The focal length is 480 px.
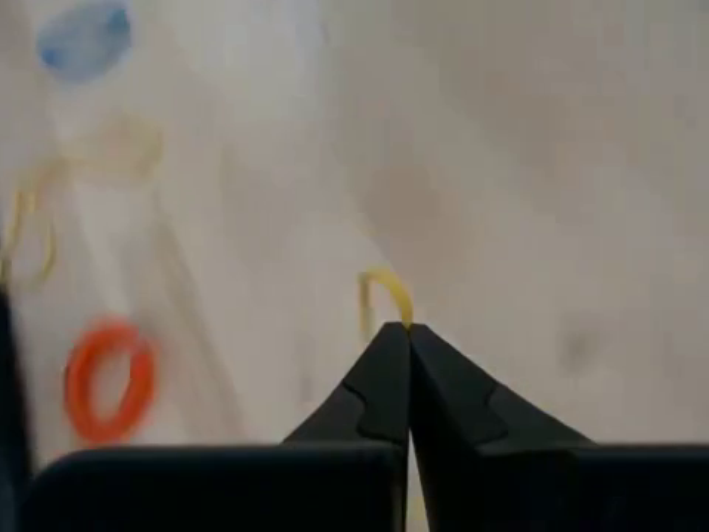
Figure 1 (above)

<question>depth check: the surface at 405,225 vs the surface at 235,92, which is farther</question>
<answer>The surface at 235,92.</answer>
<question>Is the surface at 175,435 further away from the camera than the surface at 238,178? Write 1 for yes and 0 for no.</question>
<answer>0</answer>
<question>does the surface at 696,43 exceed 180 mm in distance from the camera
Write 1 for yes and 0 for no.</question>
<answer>1</answer>
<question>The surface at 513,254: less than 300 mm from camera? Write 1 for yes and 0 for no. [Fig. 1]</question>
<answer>1</answer>
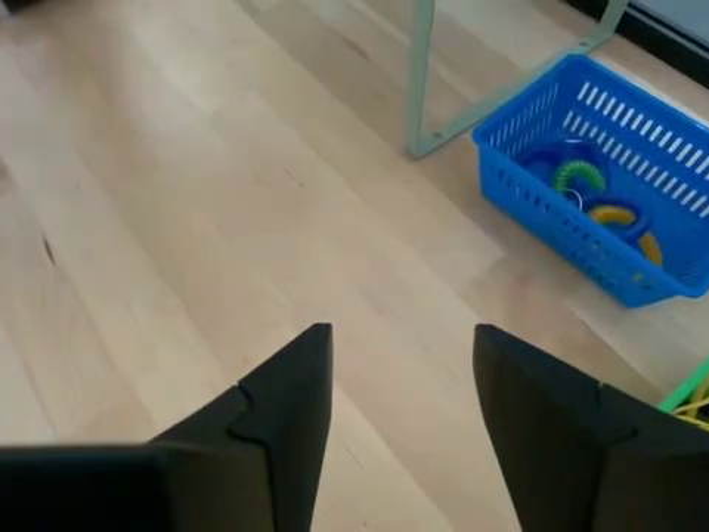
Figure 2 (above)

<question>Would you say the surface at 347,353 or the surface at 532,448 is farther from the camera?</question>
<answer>The surface at 347,353.</answer>
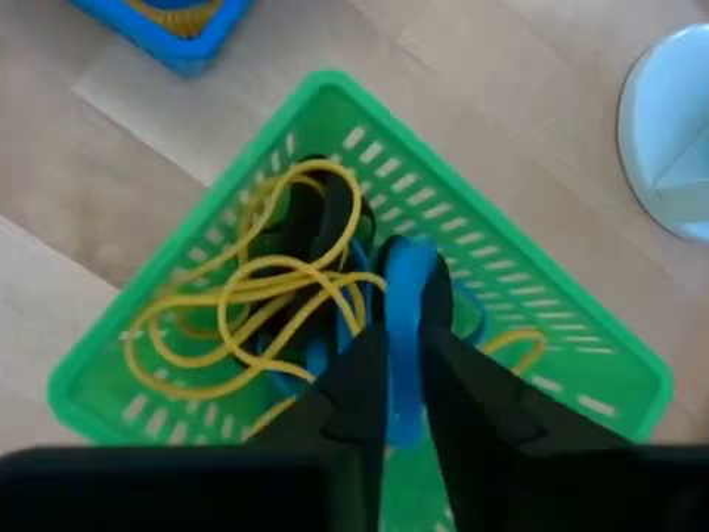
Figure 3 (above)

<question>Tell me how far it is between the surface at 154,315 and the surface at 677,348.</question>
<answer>Roughly 232 mm.</answer>
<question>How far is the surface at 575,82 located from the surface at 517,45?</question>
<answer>Roughly 32 mm.</answer>
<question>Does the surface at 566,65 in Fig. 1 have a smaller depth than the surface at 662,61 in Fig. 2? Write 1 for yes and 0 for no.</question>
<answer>1</answer>
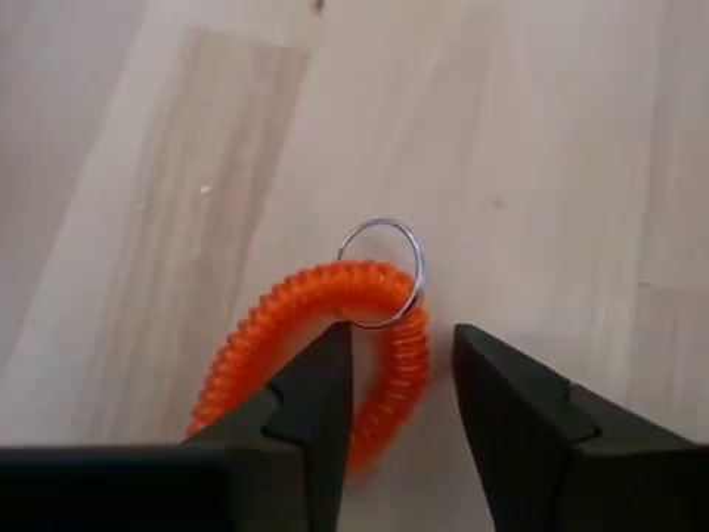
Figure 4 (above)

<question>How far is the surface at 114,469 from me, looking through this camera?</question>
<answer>Roughly 34 mm.</answer>
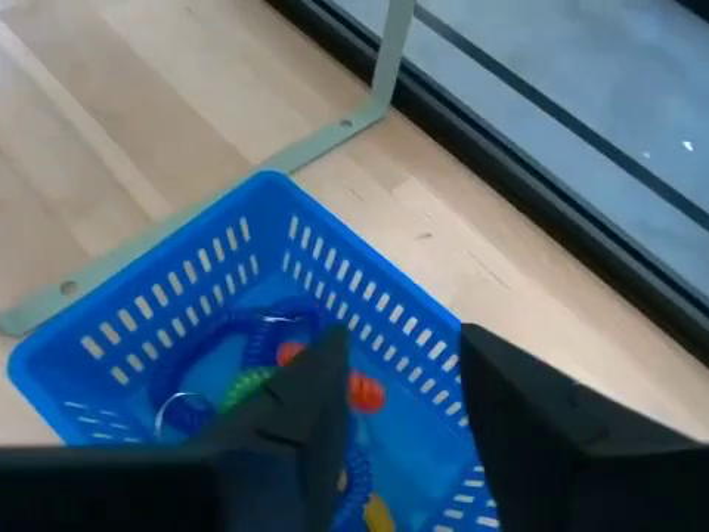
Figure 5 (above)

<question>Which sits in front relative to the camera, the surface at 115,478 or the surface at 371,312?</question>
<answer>The surface at 115,478.</answer>
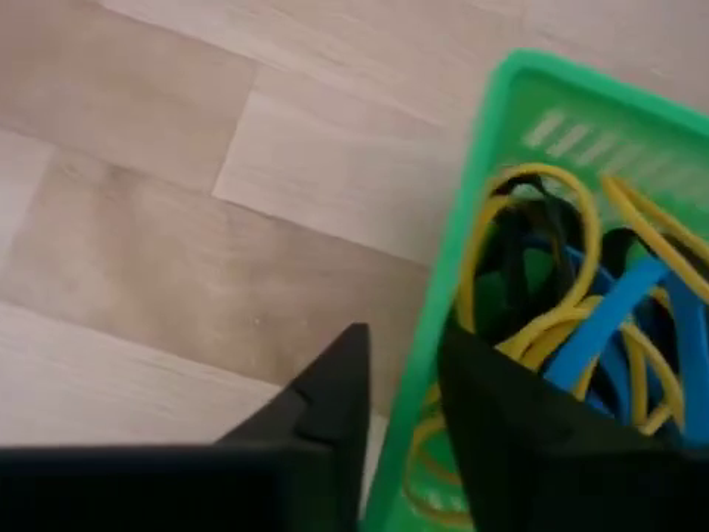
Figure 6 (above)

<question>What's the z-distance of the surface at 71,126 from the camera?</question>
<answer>Roughly 146 mm.</answer>
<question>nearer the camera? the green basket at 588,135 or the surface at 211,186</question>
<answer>The green basket at 588,135.</answer>
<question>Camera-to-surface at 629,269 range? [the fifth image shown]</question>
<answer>Roughly 251 mm.</answer>
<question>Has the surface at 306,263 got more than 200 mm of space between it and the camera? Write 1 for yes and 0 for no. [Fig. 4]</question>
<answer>0</answer>
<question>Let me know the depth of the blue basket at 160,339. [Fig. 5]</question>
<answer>Roughly 192 mm.</answer>
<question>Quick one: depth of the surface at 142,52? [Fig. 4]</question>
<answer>Roughly 110 mm.</answer>
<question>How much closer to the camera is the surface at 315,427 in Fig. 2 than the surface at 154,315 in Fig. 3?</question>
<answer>42 mm.</answer>
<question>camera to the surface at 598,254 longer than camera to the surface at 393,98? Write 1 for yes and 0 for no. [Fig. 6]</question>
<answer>0</answer>
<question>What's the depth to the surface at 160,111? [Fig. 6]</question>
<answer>Roughly 149 mm.</answer>
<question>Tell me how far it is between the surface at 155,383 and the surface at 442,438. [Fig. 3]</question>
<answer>Roughly 79 mm.</answer>
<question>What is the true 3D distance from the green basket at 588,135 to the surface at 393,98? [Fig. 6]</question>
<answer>Roughly 66 mm.</answer>
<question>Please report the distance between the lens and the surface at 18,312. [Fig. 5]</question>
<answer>Roughly 208 mm.</answer>
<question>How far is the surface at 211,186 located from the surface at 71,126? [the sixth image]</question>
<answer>Roughly 46 mm.</answer>
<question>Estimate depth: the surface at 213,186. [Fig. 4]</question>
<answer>Roughly 105 mm.</answer>
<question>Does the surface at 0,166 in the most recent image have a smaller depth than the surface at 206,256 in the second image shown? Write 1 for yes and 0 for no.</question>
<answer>1</answer>
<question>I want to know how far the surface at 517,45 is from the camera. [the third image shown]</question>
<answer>Roughly 208 mm.</answer>
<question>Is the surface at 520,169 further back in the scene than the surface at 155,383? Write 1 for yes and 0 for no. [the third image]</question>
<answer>1</answer>
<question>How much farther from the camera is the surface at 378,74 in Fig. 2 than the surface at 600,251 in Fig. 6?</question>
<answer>270 mm.</answer>
